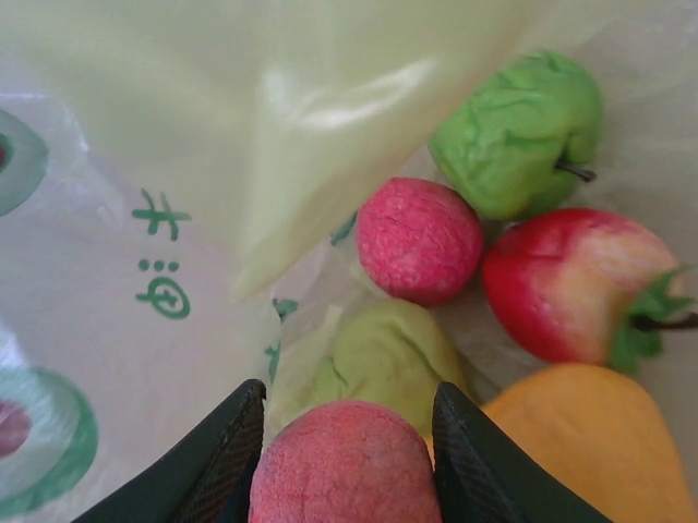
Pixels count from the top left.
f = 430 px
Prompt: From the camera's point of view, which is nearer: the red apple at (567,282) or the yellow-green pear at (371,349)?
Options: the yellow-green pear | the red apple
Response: the red apple

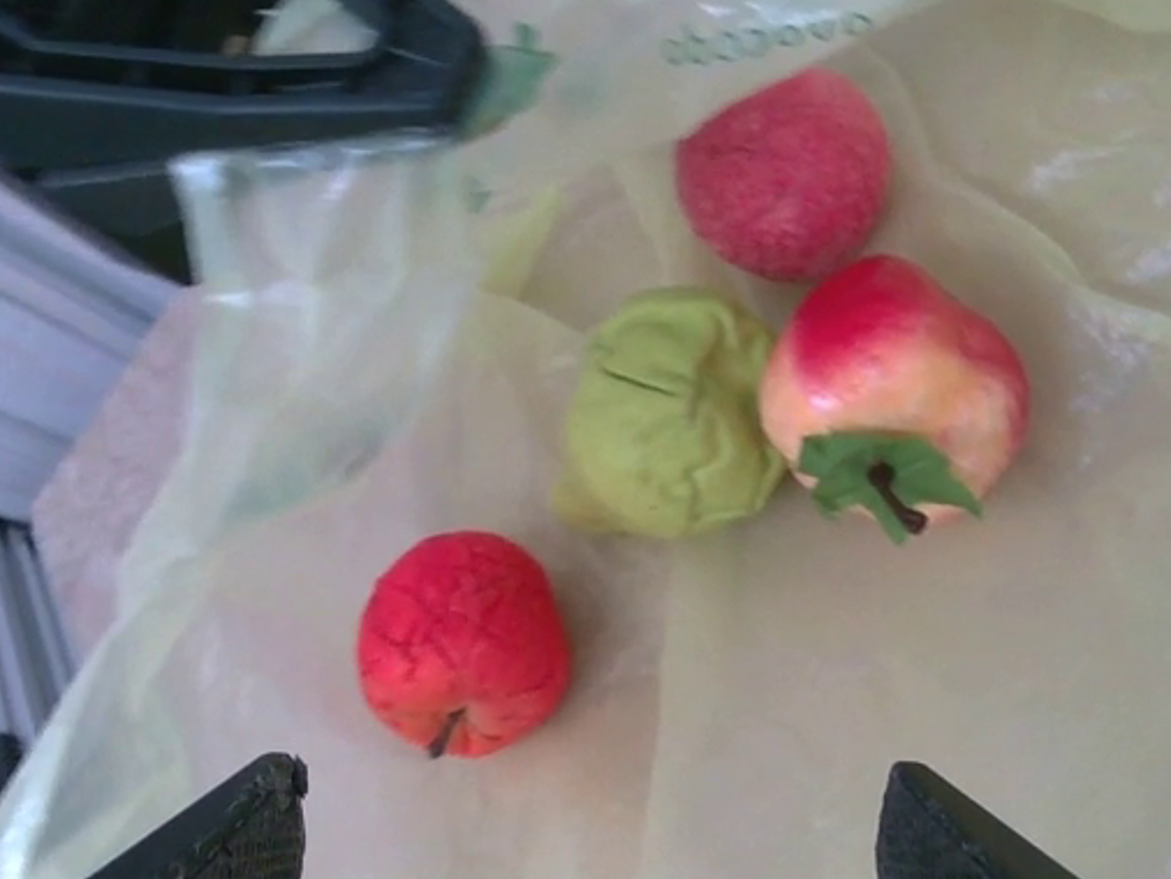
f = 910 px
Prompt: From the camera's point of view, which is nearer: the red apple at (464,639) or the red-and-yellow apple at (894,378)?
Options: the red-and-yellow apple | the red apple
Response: the red-and-yellow apple

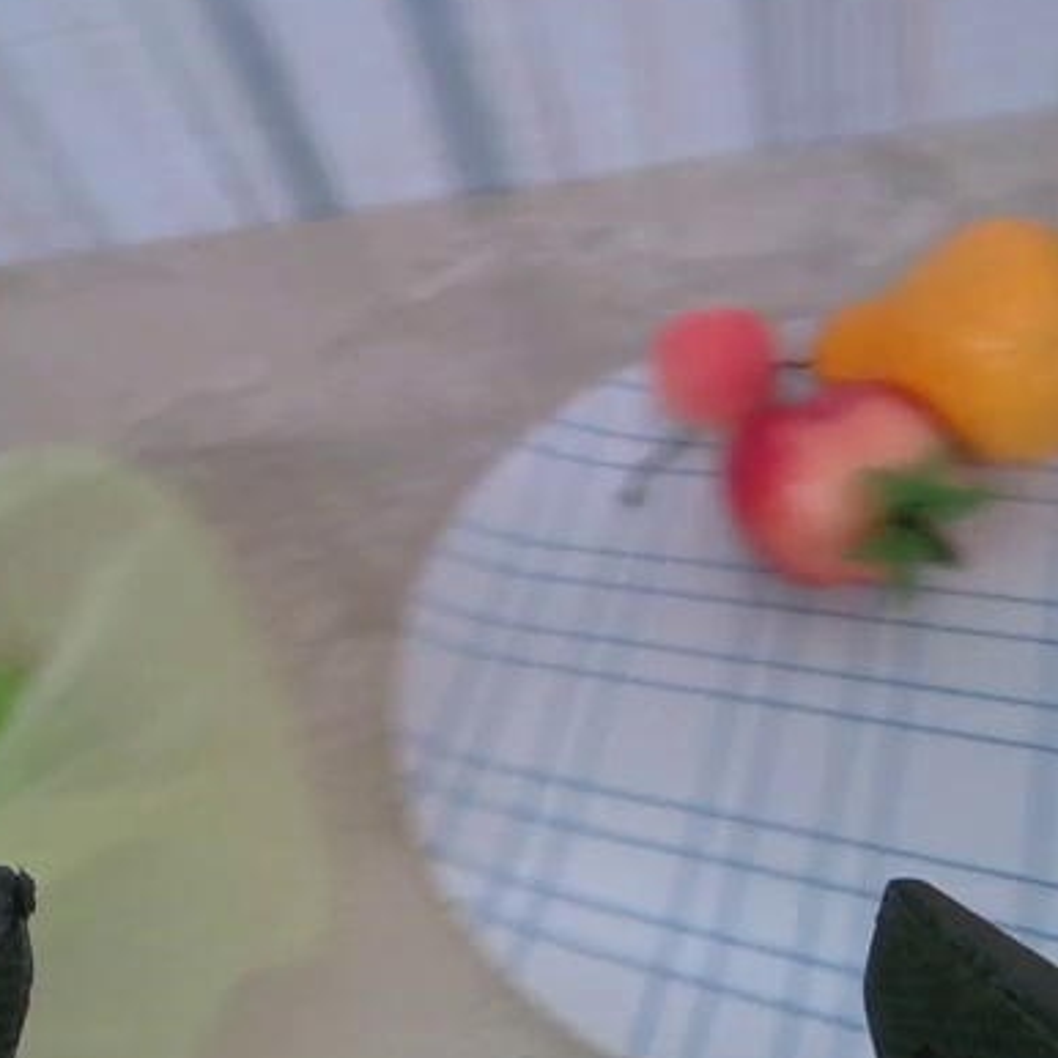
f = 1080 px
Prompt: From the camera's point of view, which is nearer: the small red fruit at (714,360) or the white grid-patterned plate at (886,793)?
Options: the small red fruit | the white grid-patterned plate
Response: the white grid-patterned plate

